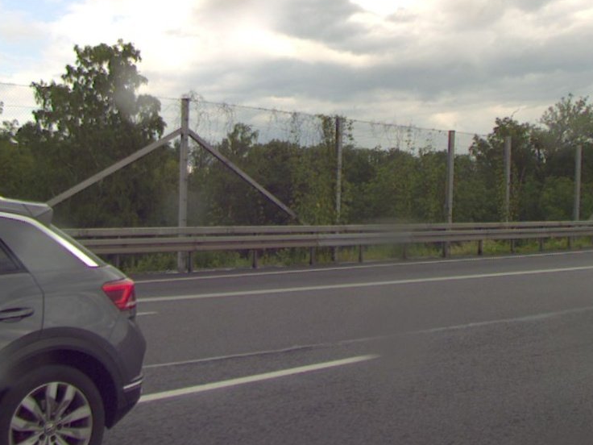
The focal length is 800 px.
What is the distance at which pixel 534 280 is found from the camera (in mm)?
15793

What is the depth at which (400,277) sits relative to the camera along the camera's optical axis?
1609 centimetres

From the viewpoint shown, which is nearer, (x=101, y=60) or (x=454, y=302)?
(x=454, y=302)

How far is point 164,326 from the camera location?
9398mm

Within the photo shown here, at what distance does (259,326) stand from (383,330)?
1508mm

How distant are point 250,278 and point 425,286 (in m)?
3.24

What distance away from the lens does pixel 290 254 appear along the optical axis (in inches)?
926

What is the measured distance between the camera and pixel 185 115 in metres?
20.3

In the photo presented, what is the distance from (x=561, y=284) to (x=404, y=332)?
711 cm

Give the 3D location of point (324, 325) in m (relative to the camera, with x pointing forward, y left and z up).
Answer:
(9.81, -0.32, -1.20)

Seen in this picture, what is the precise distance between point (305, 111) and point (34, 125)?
3798 centimetres

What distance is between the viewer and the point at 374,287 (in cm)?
1421

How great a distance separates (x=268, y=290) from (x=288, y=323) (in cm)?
337

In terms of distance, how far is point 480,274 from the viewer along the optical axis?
56.1 ft

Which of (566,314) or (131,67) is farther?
(131,67)

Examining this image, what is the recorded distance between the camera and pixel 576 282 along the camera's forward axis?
15.6m

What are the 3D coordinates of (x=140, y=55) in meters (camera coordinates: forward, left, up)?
(55.66, 11.07, 11.40)

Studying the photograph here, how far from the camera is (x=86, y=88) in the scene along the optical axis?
53818mm

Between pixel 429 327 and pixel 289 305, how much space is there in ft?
8.12

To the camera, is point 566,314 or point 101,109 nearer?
point 566,314

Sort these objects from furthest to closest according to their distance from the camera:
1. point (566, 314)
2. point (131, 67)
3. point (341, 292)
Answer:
point (131, 67) > point (341, 292) > point (566, 314)

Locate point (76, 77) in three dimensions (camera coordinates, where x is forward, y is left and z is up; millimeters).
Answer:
(54406, 15334, 9707)

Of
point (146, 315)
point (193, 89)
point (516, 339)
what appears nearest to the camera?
point (516, 339)
